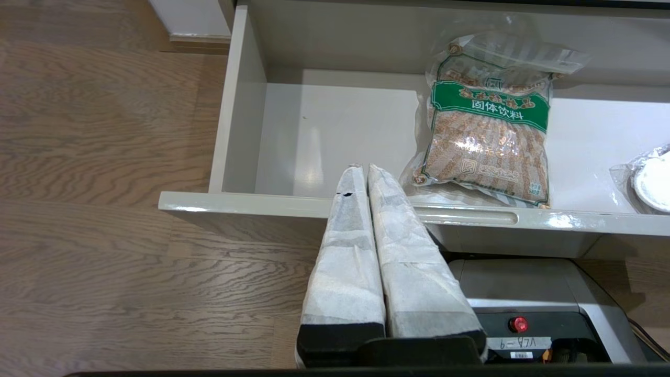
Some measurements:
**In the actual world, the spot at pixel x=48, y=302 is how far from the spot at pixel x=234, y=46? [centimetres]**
90.0 centimeters.

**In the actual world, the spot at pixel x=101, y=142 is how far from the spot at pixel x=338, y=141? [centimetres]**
80.3 centimeters.

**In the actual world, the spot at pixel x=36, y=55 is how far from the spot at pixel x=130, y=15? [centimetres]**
31.2 centimeters.

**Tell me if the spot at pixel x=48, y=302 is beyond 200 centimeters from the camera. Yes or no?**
No.

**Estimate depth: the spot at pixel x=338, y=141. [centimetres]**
59.5 centimeters.

